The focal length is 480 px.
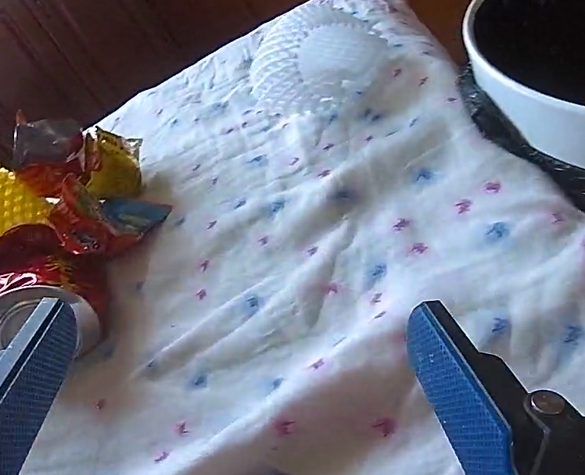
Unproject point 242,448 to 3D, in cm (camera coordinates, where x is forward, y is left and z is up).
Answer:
(16.1, 1.6, -7.6)

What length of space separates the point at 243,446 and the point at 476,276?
10.4 cm

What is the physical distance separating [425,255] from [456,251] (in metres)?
0.013

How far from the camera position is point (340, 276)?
208mm

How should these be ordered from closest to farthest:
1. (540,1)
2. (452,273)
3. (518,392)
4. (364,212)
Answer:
(518,392), (452,273), (364,212), (540,1)

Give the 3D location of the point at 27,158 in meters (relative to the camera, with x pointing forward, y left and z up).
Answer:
(0.301, 0.186, 0.052)

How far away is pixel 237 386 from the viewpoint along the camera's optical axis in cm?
19.4

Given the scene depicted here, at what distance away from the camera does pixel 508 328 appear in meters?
0.152

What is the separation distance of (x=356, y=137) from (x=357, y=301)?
0.108 m

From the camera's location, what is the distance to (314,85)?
10.30 inches

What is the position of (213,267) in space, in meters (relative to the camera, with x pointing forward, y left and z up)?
(0.249, 0.041, -0.016)

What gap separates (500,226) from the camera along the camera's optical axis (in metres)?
0.182

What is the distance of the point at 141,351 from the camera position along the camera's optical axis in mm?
230

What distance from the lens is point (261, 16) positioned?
114.0 cm

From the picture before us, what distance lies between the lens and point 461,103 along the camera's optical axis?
0.228 metres

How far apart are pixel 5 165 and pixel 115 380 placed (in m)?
1.430

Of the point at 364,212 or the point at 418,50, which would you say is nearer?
the point at 364,212

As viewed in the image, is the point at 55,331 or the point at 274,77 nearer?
the point at 55,331

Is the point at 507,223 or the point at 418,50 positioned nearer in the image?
the point at 507,223

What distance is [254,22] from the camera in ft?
3.878

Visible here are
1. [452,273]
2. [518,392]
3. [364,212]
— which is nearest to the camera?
[518,392]

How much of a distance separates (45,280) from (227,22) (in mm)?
1200

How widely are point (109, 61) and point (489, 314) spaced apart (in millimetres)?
1576
